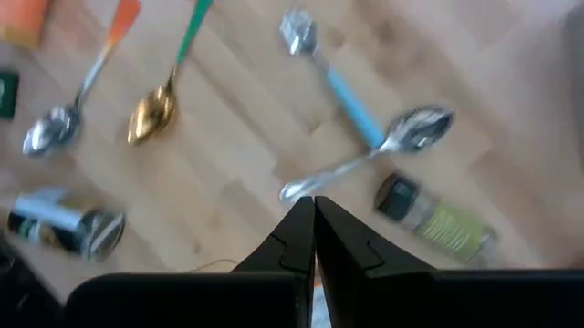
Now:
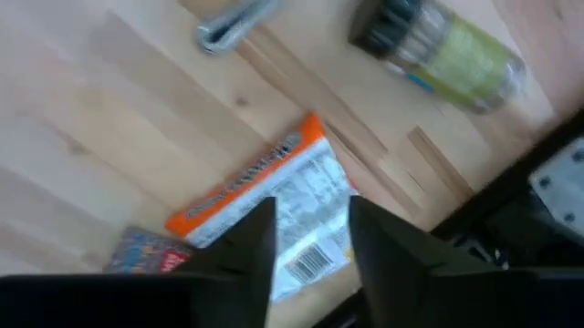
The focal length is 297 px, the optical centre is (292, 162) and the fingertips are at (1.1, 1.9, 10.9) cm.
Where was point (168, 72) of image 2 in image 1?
[260, 212]
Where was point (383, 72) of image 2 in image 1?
[401, 227]
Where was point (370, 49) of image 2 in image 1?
[389, 215]
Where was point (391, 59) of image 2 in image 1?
[402, 223]
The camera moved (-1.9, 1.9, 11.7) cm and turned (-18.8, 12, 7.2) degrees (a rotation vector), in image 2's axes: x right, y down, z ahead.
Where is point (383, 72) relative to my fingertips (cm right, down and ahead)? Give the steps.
In image 1: (401, 227)
Lens distortion: small
Without the rotation = (401, 227) rotated by (18.8, -12, -7.2) degrees = (334, 118)
Parallax in x = 334 - 383 = -49 px
Pixels from centre = 334 - 292 = 42 px
Depth = (focal length * move right - pixels from centre * move ahead) / parallax = (297 * (-1.9) - 42 * 11.7) / (-49) = (-564.3 - 491.4) / (-49) = -1055.7 / (-49) = 21.5 cm
Right of the camera = (x - centre x) * depth / focal length = (383 - 292) * 21.5 / 297 = 6.6 cm
Down from the camera = (y - centre y) * depth / focal length = (72 - 162) * 21.5 / 297 = -6.5 cm
From the fingertips = (right, down, depth) - fingertips = (6.6, -6.5, 21.5) - (1.1, 1.9, 10.9) = (5.5, -8.4, 10.6) cm
Between the fingers? no
